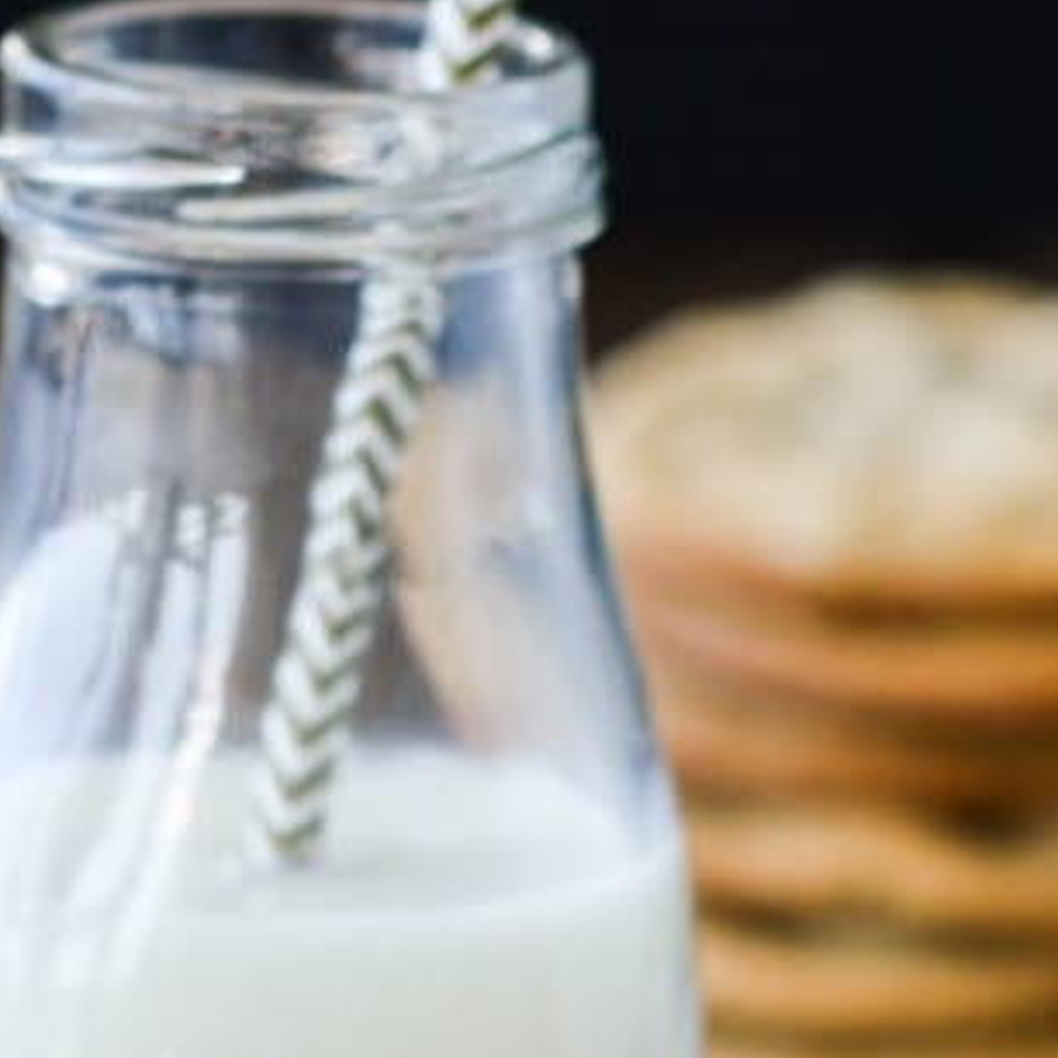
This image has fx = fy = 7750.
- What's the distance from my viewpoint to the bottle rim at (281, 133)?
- Depth: 52.4 cm.
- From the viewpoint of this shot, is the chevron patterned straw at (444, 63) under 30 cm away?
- No
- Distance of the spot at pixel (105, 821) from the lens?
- 53.3 cm.
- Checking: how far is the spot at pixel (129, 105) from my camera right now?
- I'd estimate 52.5 cm.
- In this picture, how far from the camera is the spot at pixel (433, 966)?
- Roughly 53.3 cm.
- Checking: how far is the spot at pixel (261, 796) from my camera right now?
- Roughly 53.0 cm.
